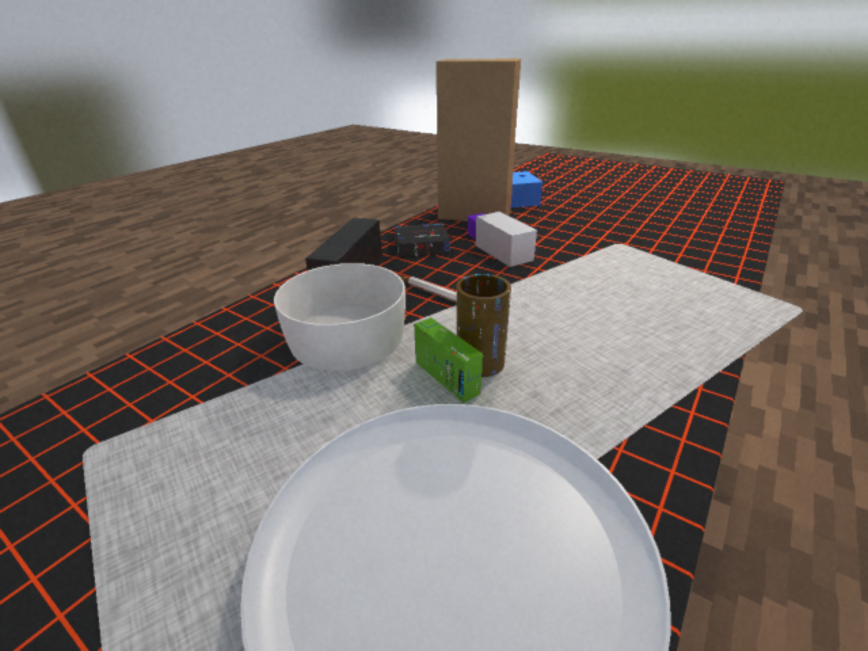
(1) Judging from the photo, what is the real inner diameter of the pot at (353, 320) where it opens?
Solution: 0.122 m
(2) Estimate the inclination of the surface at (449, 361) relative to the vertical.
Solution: 1°
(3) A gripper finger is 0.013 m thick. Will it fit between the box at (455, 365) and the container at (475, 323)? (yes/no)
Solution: No
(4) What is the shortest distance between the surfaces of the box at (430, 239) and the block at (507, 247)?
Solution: 0.041 m
